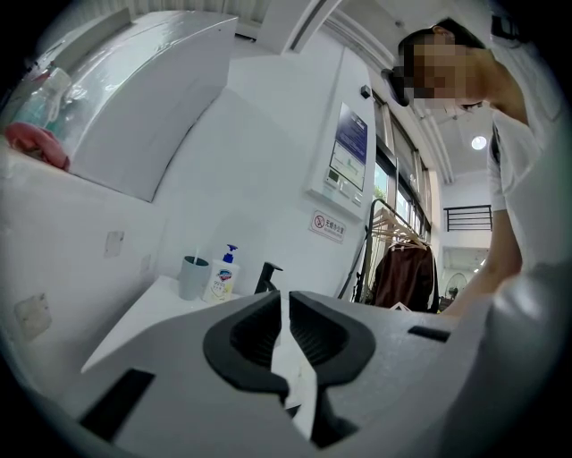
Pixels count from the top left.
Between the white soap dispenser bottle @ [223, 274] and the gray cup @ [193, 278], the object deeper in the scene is the white soap dispenser bottle.
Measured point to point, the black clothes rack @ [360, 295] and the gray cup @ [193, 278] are 805 mm apart.
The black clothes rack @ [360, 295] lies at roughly 658 mm from the camera.
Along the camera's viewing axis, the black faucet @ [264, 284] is 448 mm out.
